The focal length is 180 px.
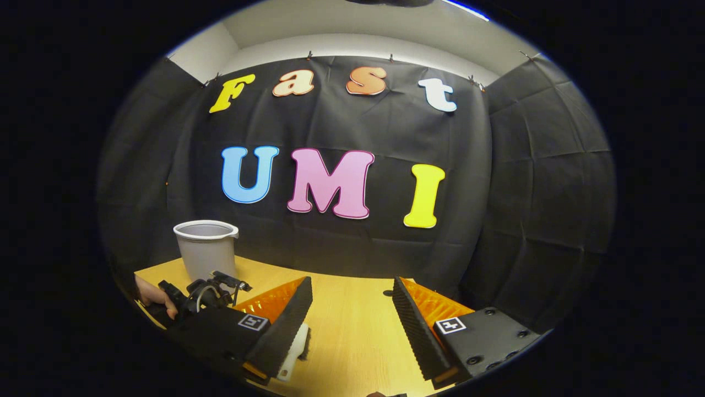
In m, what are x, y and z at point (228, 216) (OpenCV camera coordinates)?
(-0.602, 0.077, 0.691)

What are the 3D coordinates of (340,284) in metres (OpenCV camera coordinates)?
(-0.053, 0.366, 0.625)

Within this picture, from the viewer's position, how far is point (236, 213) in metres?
0.691

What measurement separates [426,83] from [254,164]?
3.275ft

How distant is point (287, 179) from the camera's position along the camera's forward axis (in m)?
0.688

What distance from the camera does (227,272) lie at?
1.366 feet

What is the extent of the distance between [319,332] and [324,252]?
40.9cm

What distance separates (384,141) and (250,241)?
0.780 metres

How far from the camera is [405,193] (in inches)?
27.24

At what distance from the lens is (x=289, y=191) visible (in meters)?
0.691

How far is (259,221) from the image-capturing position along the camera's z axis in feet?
2.287

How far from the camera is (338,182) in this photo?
0.685 m

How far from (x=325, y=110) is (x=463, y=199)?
2.529ft

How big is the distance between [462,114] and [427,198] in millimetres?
579

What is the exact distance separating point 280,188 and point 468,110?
42.16 inches

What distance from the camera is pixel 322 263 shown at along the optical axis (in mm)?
716

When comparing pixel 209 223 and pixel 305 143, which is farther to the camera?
pixel 305 143

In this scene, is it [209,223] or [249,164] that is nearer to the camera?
[209,223]

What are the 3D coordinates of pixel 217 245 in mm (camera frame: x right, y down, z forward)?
(-401, 143, 390)

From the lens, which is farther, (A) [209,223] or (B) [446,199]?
(B) [446,199]

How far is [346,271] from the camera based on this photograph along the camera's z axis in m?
0.719
